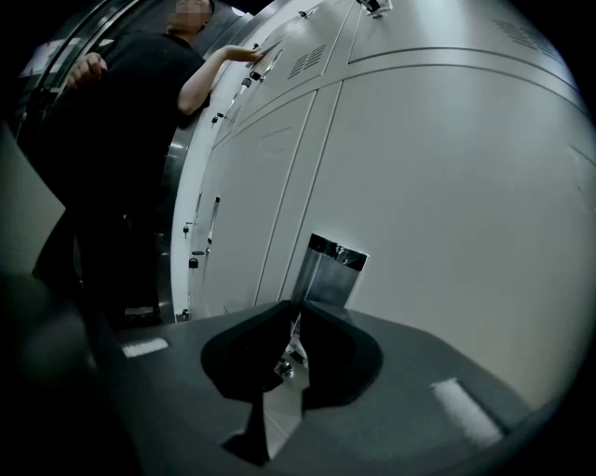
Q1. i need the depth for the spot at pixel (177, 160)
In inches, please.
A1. Roughly 16.1 inches.

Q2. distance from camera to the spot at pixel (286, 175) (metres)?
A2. Its depth is about 0.119 metres.

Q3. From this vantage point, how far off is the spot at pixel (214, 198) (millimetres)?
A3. Roughly 283 millimetres.

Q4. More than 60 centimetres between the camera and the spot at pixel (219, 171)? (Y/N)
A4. N

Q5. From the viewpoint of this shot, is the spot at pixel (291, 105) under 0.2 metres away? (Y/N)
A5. Y

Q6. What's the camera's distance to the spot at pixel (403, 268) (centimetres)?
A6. It's roughly 5.5 centimetres from the lens.

